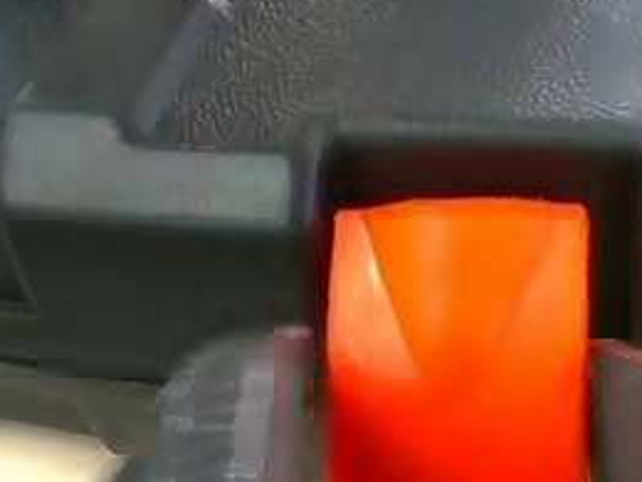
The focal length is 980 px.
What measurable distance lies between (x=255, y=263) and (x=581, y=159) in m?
0.037

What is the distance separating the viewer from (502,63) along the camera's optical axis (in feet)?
0.385

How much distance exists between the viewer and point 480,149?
0.106m

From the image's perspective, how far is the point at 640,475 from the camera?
88mm

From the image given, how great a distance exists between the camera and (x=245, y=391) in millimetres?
87

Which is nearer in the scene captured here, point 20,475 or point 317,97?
point 317,97

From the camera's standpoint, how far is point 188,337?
119 mm

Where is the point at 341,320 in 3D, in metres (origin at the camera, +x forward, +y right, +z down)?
(0.102, 0.002, 0.008)

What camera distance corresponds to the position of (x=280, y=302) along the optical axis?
0.357ft

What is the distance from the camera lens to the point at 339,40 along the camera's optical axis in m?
0.127

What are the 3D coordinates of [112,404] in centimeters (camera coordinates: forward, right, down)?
(13.6, -2.9, 2.3)

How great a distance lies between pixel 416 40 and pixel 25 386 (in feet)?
0.235

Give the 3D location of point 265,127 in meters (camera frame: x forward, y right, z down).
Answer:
(0.111, -0.006, -0.013)

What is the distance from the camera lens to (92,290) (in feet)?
0.387

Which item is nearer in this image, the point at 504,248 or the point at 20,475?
the point at 504,248

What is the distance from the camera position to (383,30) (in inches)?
5.00

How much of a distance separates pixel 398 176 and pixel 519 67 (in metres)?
0.021

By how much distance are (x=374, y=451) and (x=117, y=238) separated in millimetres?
37

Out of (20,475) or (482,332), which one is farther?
(20,475)

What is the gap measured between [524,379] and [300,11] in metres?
0.062

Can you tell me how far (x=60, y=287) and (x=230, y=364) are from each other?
0.035 meters
